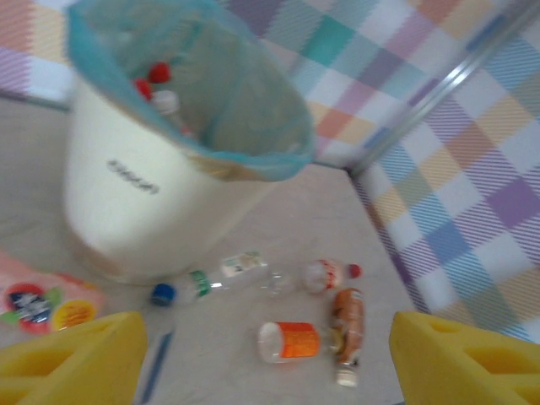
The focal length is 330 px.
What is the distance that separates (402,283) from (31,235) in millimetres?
787

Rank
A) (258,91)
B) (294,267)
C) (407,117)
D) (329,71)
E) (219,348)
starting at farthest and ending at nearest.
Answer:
(407,117)
(329,71)
(294,267)
(219,348)
(258,91)

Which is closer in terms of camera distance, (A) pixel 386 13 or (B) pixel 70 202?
(B) pixel 70 202

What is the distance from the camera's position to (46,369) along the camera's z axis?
0.071 meters

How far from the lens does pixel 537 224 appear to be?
0.688 meters

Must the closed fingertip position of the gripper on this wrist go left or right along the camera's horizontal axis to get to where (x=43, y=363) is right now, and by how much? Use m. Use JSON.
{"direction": "left", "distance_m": 0.048}

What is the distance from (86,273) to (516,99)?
0.920m

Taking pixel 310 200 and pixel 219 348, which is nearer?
pixel 219 348

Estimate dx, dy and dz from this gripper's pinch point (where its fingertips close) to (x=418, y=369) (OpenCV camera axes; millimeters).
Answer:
(36, 4, -15)

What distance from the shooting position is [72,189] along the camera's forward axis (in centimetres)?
36.8

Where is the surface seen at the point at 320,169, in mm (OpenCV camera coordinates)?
(158, -99, 952)

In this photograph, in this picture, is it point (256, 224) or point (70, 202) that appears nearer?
point (70, 202)

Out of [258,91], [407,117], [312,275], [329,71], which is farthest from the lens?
[407,117]

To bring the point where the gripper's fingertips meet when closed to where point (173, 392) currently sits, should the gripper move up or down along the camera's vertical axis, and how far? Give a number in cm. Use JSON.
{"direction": "down", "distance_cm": 20.8}

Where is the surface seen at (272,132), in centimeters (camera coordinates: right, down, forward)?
(0.9, -9.6, 44.5)

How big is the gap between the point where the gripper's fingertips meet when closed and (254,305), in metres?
0.494

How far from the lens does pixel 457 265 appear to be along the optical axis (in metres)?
0.809

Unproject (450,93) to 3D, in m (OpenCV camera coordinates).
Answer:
(0.477, -0.285, 0.848)

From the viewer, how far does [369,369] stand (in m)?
0.618

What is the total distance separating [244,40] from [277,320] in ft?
1.450

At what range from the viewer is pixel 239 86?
1.523 feet

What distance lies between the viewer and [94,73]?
250mm

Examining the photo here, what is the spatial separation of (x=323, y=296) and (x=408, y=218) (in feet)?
1.353

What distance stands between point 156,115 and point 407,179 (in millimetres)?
835

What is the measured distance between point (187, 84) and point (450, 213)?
71.0 cm

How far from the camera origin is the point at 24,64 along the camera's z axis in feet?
1.751

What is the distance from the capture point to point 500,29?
749mm
